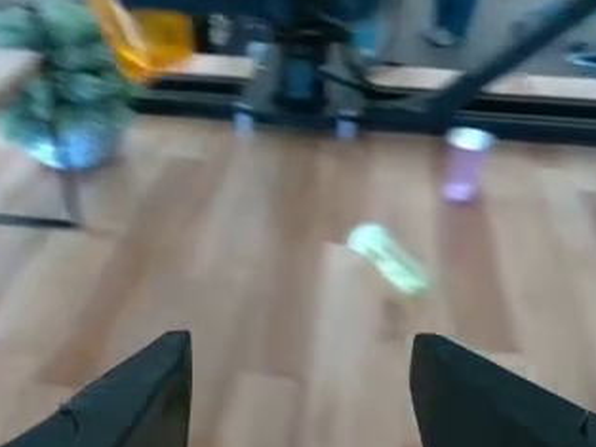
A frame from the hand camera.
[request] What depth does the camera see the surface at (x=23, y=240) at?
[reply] 19.0 inches.
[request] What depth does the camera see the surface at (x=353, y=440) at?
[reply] 13.5 inches.
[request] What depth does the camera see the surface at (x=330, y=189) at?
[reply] 22.1 inches.
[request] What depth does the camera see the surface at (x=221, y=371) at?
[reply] 14.9 inches.
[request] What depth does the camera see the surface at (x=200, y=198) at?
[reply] 21.2 inches.
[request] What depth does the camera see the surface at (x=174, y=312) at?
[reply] 16.6 inches.
